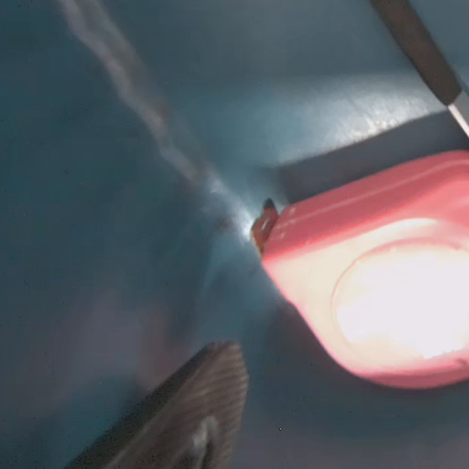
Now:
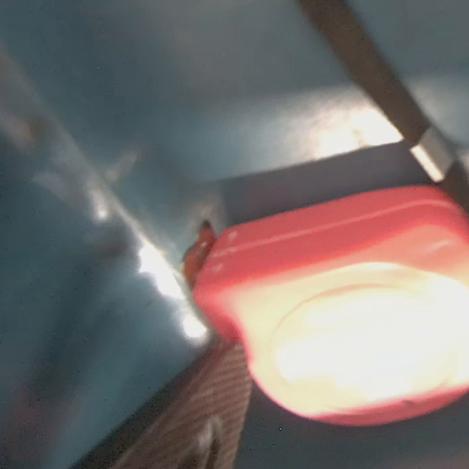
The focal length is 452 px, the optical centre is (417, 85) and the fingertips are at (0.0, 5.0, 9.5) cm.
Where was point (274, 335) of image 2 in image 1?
[334, 294]
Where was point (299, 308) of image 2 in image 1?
[353, 266]
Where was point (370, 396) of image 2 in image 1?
[425, 354]
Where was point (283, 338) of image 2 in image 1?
[341, 297]
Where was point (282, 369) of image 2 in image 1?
[343, 328]
